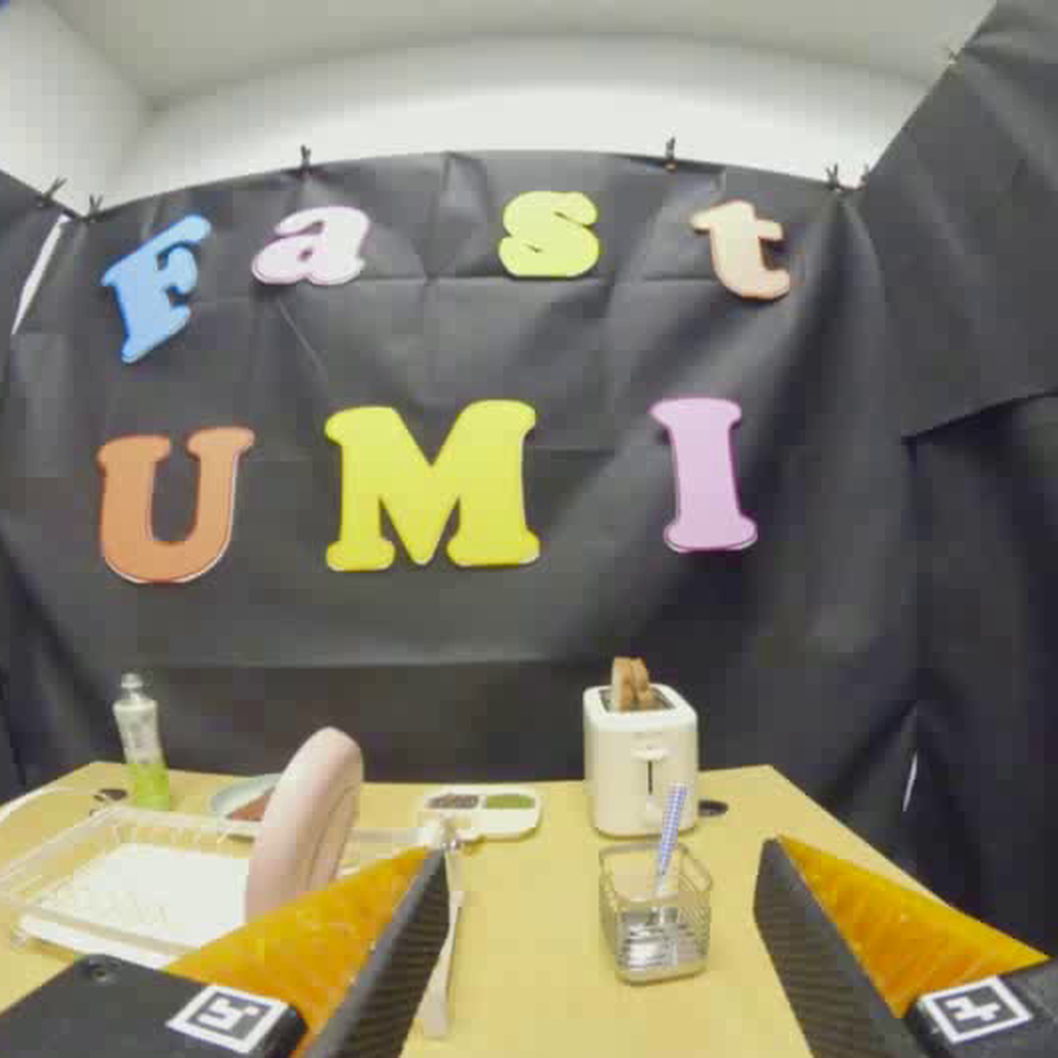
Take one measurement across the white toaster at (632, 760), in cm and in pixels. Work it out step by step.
Actual size: about 12.2 cm
Endpoints: (585, 762), (696, 759)
Apparent size = sqrt((696 - 585)^2 + (762 - 759)^2) = 111 px
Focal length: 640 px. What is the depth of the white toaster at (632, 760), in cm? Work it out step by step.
Distance from the camera = focal length * actual size / apparent size = 640 * 12.2 / 111 = 70.3 cm
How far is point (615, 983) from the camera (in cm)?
40.4
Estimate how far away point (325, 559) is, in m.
0.956
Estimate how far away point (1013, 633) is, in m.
0.809
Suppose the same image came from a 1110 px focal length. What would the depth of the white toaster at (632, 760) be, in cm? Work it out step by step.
Distance from the camera = focal length * actual size / apparent size = 1110 * 12.2 / 111 = 122.0 cm
